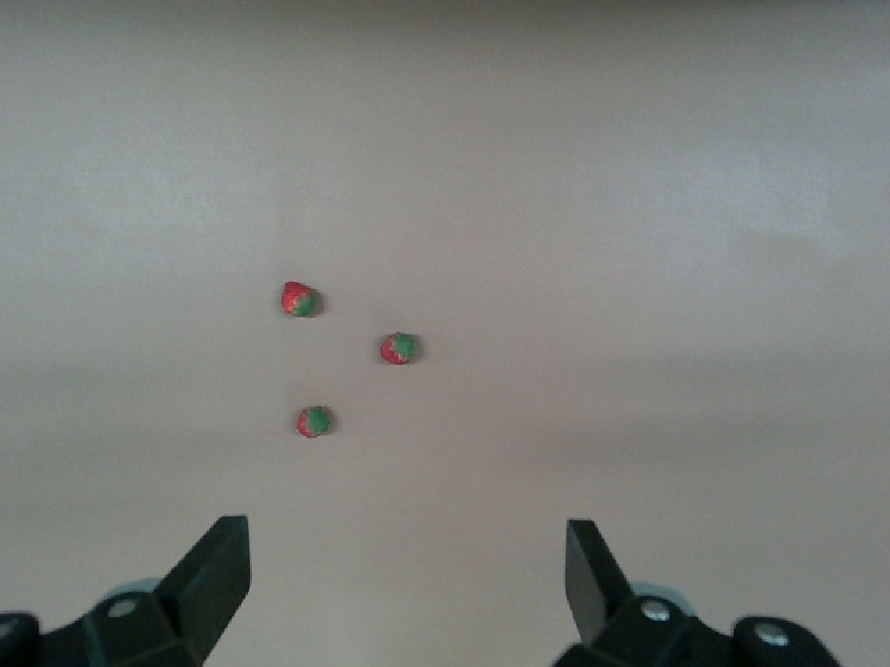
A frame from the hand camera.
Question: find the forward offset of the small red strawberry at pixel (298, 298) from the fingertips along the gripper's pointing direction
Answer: 36.5 cm

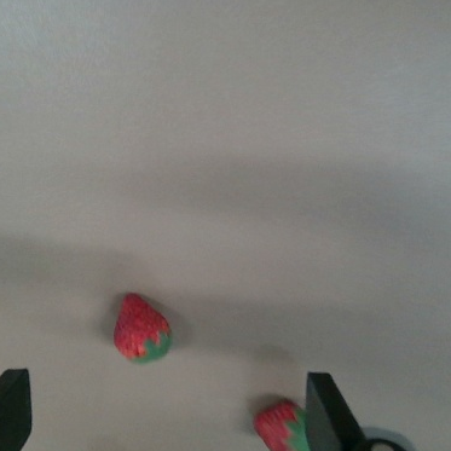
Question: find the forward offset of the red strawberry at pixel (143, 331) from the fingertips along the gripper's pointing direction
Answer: 8.8 cm

